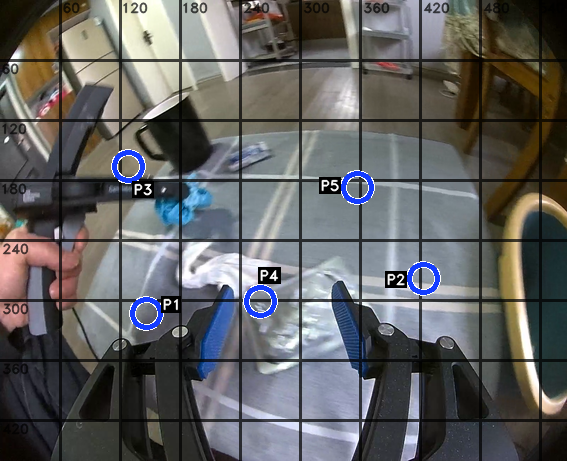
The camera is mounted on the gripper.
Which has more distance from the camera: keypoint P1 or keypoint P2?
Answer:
Keypoint P1.
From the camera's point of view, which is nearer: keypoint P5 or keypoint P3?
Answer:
Keypoint P5.
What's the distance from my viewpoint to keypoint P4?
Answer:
Around 175 mm.
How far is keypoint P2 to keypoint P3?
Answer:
Around 1487 mm.
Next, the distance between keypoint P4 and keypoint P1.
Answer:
Around 133 mm.
